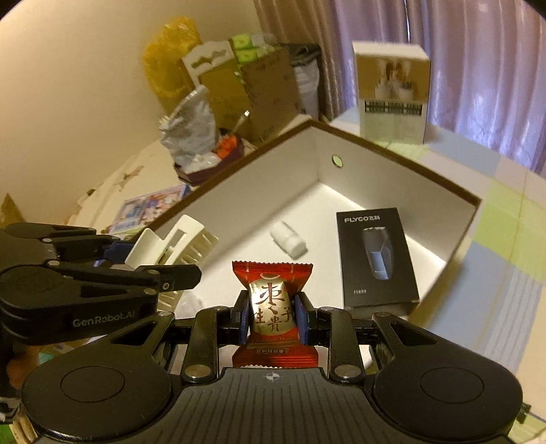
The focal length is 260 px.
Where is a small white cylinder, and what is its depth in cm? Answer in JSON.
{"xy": [288, 239], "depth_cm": 30.7}
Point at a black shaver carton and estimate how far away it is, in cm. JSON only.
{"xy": [375, 260], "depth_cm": 23.7}
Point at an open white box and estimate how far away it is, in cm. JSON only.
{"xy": [403, 161], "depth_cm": 23.0}
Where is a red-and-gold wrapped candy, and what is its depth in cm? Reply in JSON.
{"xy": [271, 307], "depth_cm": 11.4}
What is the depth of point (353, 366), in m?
0.057
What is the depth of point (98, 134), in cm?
104.0
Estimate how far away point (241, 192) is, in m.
0.315
